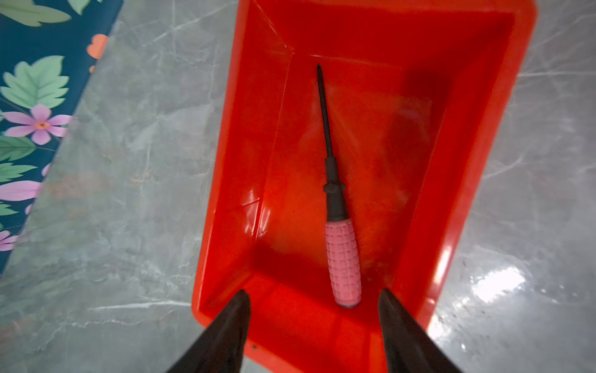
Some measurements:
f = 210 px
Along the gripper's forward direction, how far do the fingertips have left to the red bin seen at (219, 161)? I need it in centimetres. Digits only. 5.5
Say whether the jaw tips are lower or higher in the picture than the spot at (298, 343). higher
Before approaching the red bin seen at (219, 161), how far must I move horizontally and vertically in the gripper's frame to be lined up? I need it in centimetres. left by 5.0; up by 4.3
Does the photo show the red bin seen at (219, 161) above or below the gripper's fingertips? above
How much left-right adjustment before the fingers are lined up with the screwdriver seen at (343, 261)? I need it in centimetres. right by 2.7
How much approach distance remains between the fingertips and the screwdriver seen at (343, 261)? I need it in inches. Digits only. 1.6
